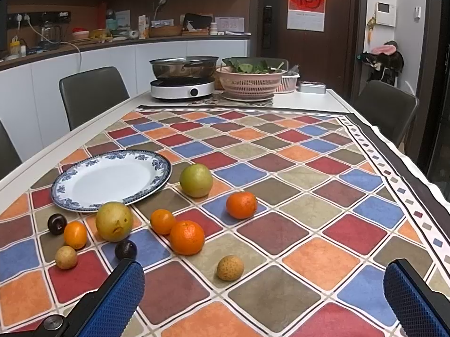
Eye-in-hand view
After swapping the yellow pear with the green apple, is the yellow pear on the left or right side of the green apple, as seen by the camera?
right
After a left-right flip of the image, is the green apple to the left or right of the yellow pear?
left
